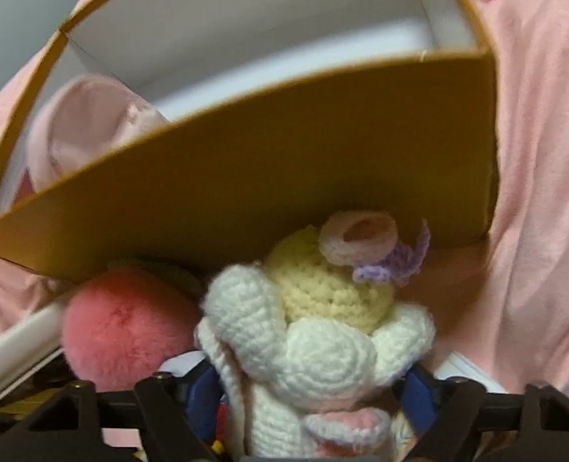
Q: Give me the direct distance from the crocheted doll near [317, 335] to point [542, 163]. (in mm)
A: 105 mm.
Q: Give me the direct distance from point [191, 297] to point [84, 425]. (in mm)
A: 137 mm.
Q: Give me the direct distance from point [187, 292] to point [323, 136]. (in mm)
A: 133 mm.
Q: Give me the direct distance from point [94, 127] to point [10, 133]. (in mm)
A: 124 mm.
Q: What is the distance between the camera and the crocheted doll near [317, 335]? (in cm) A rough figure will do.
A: 10 cm.
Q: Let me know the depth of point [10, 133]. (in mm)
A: 232 mm.
